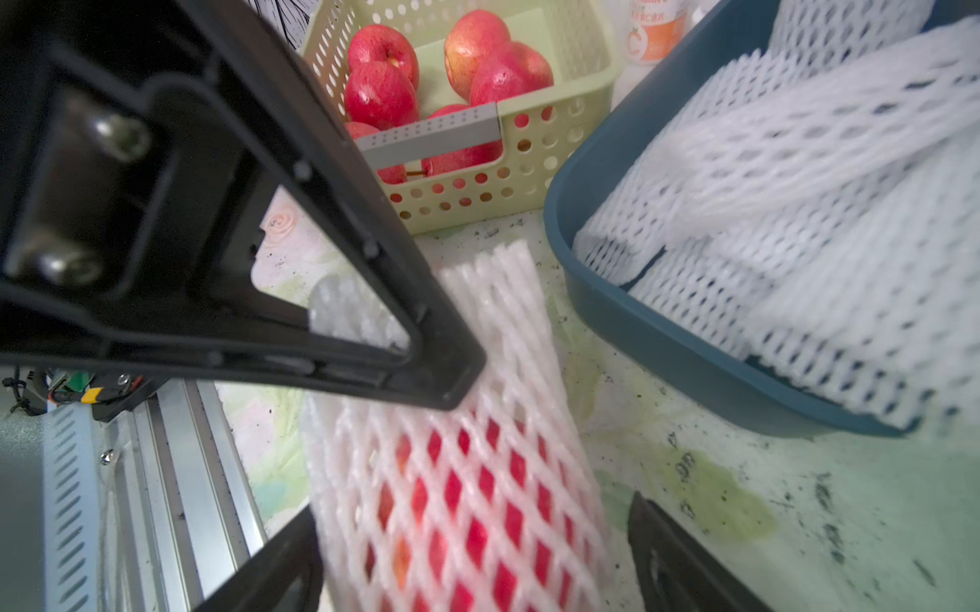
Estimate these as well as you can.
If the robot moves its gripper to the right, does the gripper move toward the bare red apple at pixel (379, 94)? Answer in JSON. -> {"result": false}
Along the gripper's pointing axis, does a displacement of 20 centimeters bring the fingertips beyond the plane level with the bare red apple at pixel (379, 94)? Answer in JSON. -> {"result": false}
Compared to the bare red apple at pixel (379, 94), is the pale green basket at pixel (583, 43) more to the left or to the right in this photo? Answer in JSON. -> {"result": "right"}
